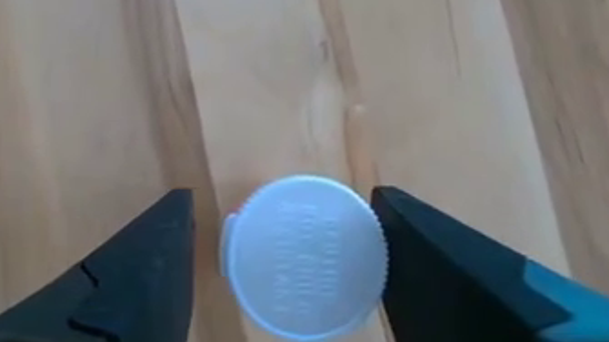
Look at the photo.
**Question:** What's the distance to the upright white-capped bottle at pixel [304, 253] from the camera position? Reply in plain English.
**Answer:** 0.092 m or so.

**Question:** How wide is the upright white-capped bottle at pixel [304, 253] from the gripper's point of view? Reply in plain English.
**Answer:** 0.025 m or so.

